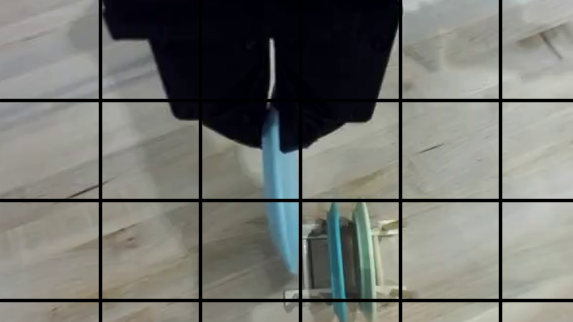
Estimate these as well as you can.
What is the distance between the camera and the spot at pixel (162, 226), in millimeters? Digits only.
395
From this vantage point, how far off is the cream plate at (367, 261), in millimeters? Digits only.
284
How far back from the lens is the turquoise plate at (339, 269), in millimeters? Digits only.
282
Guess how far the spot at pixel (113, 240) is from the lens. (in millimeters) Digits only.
389
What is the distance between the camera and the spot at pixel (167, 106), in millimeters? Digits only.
437
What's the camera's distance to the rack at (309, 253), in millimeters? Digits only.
387
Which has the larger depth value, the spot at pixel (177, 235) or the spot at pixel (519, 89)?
spot at pixel (519, 89)
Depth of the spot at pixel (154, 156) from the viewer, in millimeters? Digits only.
418
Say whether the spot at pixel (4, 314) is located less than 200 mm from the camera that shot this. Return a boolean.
False
